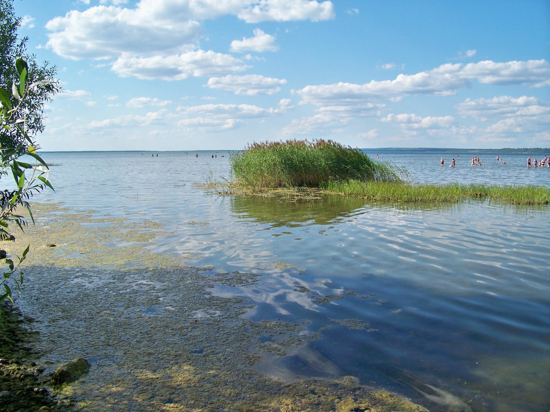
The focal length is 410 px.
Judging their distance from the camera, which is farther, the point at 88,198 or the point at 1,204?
the point at 88,198

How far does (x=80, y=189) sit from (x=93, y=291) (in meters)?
20.7

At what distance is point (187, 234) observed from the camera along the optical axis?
1089 cm

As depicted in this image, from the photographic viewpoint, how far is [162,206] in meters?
16.6

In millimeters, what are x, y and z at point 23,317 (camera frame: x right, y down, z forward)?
(-3282, 1463, 5336)

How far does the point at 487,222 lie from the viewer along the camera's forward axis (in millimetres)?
12359

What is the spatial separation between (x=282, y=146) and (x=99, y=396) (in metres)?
21.2

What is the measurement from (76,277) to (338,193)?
50.7 ft

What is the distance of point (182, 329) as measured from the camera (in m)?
5.12

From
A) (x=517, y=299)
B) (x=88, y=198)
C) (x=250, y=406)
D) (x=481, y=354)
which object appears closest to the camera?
(x=250, y=406)

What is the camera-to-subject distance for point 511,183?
87.0ft

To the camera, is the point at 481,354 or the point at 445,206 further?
the point at 445,206

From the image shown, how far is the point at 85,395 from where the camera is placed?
3646 mm

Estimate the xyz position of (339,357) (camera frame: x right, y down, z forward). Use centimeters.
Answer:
(71, 166, 448)

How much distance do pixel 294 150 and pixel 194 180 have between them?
476 inches

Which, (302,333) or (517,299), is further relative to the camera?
(517,299)

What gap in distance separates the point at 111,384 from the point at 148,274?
142 inches

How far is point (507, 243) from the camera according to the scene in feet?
31.9

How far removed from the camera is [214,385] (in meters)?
3.88

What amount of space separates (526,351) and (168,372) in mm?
4001

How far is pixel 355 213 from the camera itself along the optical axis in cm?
1455

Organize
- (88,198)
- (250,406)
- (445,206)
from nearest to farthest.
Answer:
(250,406), (445,206), (88,198)

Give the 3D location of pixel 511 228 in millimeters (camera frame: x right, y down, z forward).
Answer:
(6652, 627, 11484)
